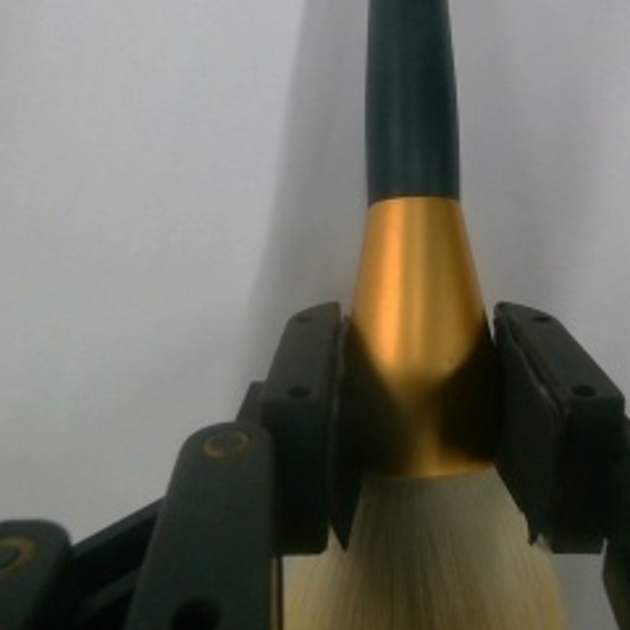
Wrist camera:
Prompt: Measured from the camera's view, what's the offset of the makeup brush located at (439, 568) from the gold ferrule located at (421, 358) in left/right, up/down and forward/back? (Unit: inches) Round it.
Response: 0 in right / 1 in down / 0 in back.

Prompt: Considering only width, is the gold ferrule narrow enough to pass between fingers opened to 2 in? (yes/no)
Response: Yes.

